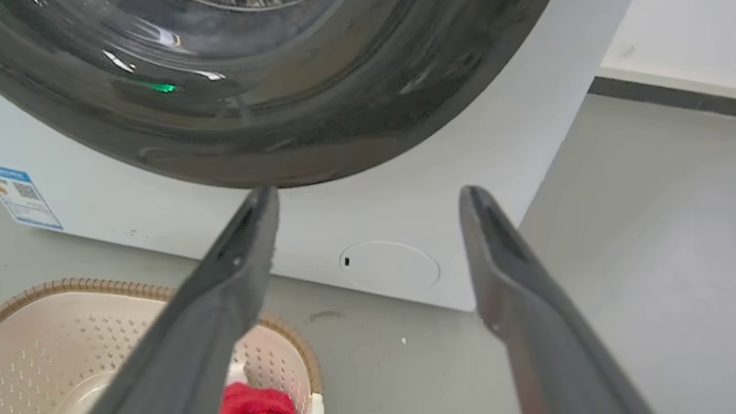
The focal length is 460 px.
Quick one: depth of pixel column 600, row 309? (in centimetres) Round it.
about 64cm
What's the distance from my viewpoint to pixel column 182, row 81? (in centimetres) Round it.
about 36cm
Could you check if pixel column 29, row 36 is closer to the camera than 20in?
yes
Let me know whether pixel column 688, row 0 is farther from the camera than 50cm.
yes
